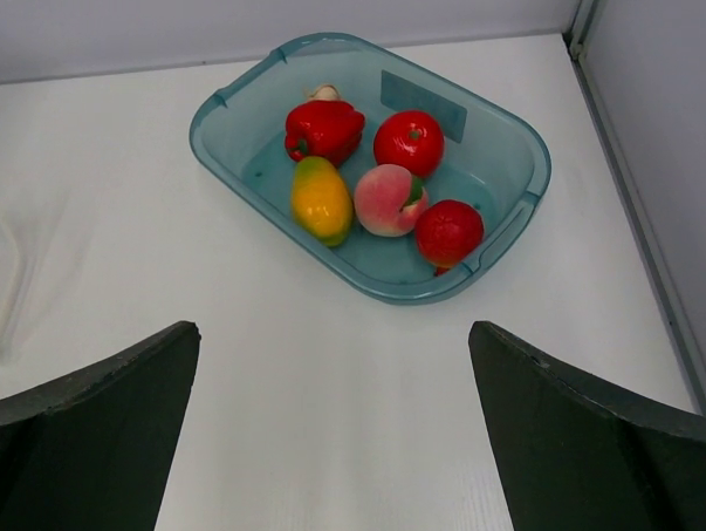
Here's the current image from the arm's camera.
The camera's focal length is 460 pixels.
Tell me whether point (12, 38) is closer to the camera than point (689, 315).
A: Yes
B: No
-> B
When you look at this photo, can you tell me which of the two, the teal tub @ (221, 145) or the fake food @ (389, 201), is positioned farther away from the camera that took it?
A: the fake food
B: the teal tub
-> B
In terms of depth, which comes first from the camera: point (47, 148) or the pepper @ (324, 128)?
A: the pepper @ (324, 128)
B: point (47, 148)
-> A
Looking at this photo, what's the depth of the round tomato @ (409, 142)?
A: 19 inches
B: 36 inches
-> A
